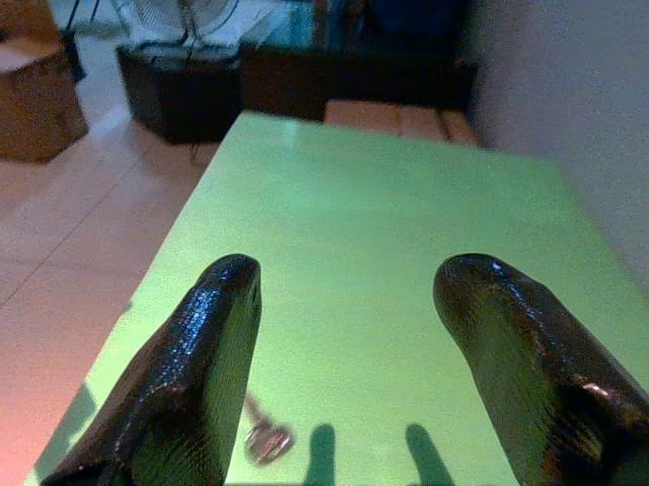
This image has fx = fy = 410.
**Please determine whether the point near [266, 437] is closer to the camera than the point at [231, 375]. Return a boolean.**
False

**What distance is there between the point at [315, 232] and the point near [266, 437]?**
200 millimeters

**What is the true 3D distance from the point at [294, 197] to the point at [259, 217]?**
51 millimeters

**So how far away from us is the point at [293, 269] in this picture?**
361 millimeters

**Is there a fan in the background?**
Yes, at the upper left.

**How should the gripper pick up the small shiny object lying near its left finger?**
Gently, with a precise pinch.

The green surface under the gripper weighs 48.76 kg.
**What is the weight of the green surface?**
48.76 kg

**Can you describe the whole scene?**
Two dark gripper fingers reach over a long, flat green surface, with a small shiny object lying near the left one. A pale wall runs along the right side and a tiled floor is on the left. Dark furniture, a fan and a cardboard box are in the blurry background.

